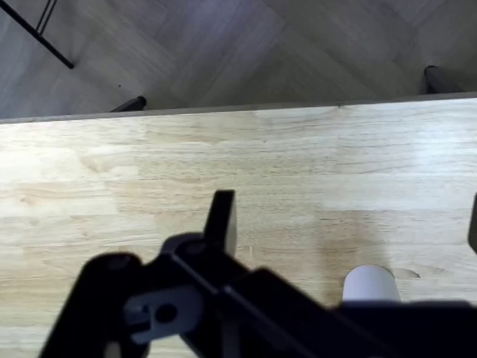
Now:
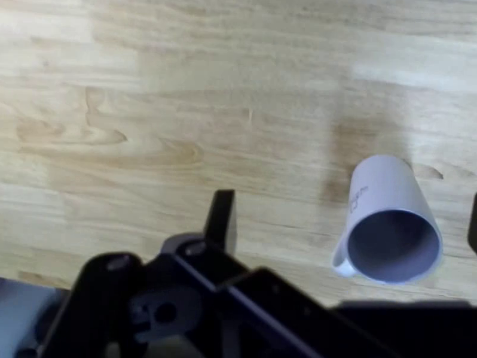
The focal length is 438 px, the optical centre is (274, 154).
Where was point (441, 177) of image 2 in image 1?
[418, 276]
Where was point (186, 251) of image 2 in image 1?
on the gripper
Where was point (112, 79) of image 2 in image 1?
[137, 238]
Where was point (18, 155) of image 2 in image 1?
hidden
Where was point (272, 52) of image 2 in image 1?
[257, 201]
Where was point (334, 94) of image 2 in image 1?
[313, 225]
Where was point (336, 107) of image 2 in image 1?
[317, 234]
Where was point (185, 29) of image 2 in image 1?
[186, 194]
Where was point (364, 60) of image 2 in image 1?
[331, 197]
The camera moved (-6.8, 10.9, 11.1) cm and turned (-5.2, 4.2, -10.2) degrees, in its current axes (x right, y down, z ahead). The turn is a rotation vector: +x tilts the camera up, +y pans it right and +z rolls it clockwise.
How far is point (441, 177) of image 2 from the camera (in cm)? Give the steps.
Same point in image 1: (418, 276)
Lens distortion: small
Without the rotation = (418, 276) rotated by (5.2, -4.2, 10.2) degrees = (361, 252)
Shift in x = 361 − 441 = -80 px
Pixels from centre = 361 − 274 = 87 px
Depth = (focal length × move right − pixels from centre × move ahead) / shift = (438 × (-6.8) − 87 × 11.1) / (-80) = (-2978.4 − 965.7) / (-80) = -3944.1 / (-80) = 49.3 cm
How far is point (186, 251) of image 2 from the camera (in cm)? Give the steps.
Same point in image 1: it moves with the camera, so can't triangulate
Depth by eye ≈ 11.2 cm
